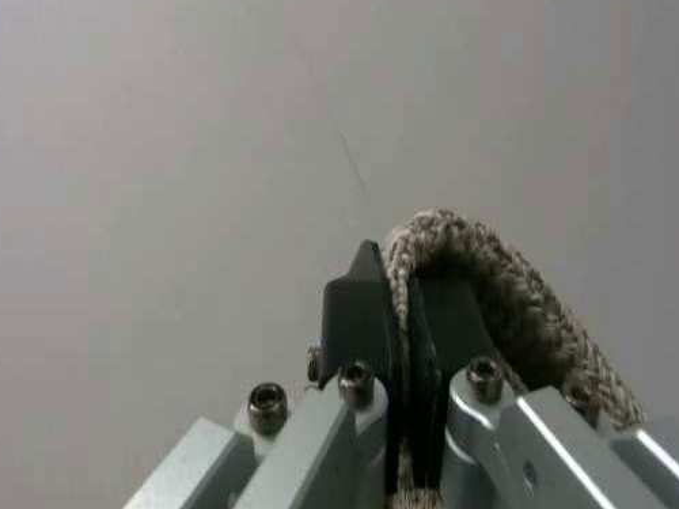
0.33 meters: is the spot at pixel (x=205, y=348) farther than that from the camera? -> Yep
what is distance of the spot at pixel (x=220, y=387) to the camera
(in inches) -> Estimated at 25.0 inches.
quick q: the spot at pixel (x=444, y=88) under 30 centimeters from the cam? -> Nope
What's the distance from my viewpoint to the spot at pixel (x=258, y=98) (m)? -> About 0.700 meters.
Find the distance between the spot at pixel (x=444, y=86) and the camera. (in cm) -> About 69.2 centimeters.
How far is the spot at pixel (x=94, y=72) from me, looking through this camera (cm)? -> Around 71.1 centimeters.
